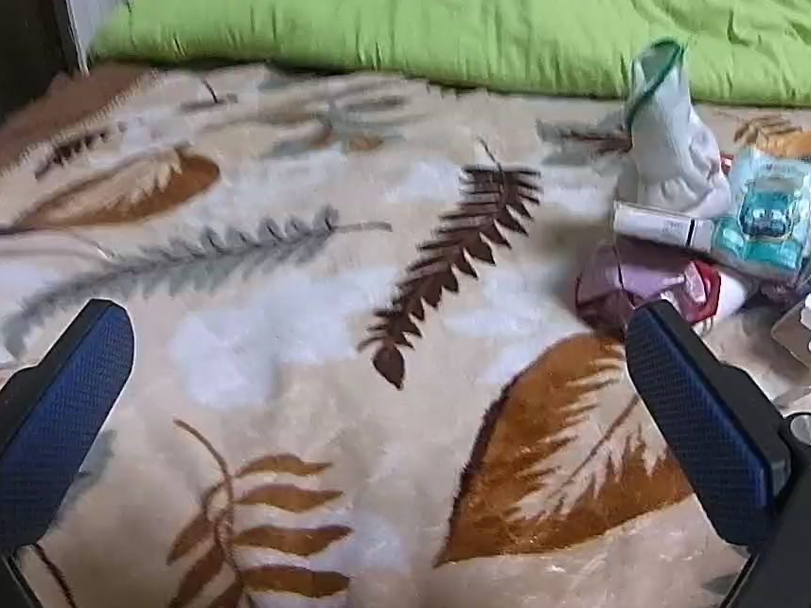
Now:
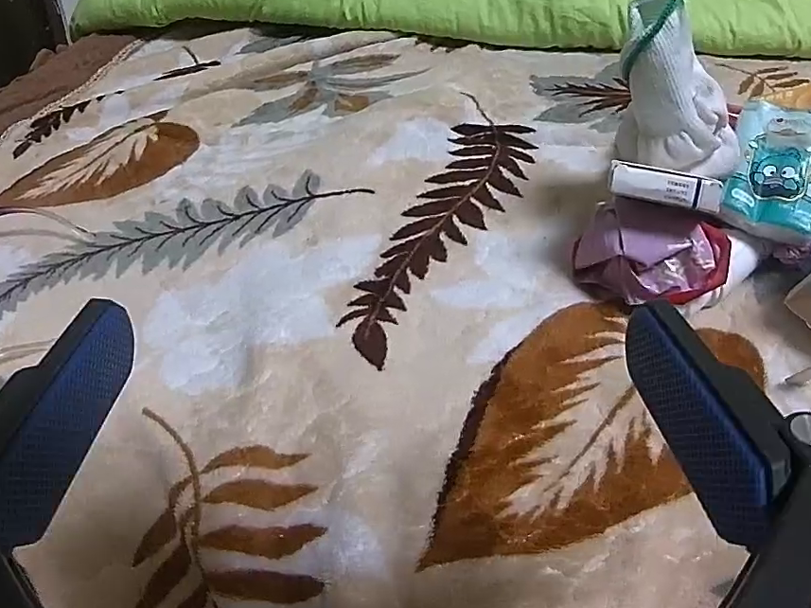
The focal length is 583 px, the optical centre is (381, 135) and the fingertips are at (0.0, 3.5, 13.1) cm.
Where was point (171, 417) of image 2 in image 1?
[203, 427]
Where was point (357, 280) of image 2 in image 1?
[375, 308]
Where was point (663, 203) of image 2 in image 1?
[660, 241]
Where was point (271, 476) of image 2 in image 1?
[298, 482]
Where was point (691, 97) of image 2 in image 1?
[687, 145]
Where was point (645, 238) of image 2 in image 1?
[643, 273]
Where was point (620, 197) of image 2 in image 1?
[620, 236]
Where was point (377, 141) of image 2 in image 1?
[391, 179]
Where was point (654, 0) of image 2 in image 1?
[656, 57]
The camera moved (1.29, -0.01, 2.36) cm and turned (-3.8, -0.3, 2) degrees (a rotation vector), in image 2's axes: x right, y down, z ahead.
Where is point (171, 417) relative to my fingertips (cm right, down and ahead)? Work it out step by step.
In image 1: (203, 427)
Lens distortion: too large to triangulate
Depth ≈ 20.6 cm
Right of the camera ≈ -8.5 cm
Down from the camera ≈ 11.5 cm
From the fingertips = (right, down, depth) - fingertips = (-8.5, 11.5, 20.6) - (0.0, 3.5, 13.1) = (-8.5, 8.0, 7.5) cm
Would closing now pinch that exact spot? no
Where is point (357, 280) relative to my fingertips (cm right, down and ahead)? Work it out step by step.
In image 1: (375, 308)
Lens distortion: small
With the camera's turn undone = (375, 308) rotated by (3.8, 0.3, -2) degrees = (383, 267)
Shift in x = 383 - 357 = 26 px
Pixels from centre = 383 - 381 = 2 px
Depth = (focal length * move right - pixels from centre * move ahead) / shift = (583 * 1.29 - 2 * 2.36) / 26 = (752.07 - 4.72) / 26 = 747.35 / 26 = 28.7 cm
Right of the camera ≈ -1.2 cm
Down from the camera ≈ 7.3 cm
From the fingertips = (right, down, depth) - fingertips = (-1.2, 7.3, 28.7) - (0.0, 3.5, 13.1) = (-1.2, 3.8, 15.6) cm
Would closing now pinch that exact spot? no
